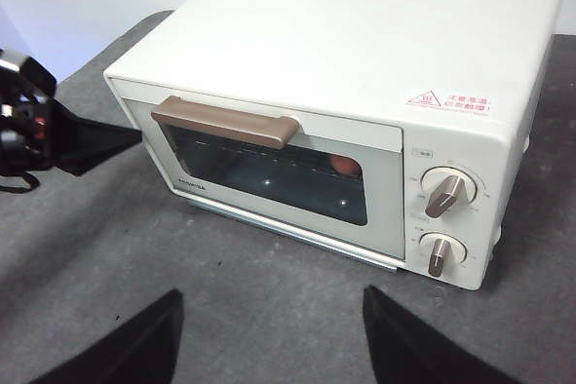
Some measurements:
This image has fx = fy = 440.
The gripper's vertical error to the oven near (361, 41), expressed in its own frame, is 6.0 cm up.
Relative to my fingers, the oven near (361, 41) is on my right.
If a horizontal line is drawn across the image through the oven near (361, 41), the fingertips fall below it.
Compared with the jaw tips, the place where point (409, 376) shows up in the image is lower.
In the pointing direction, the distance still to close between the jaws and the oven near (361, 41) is 27.6 cm.
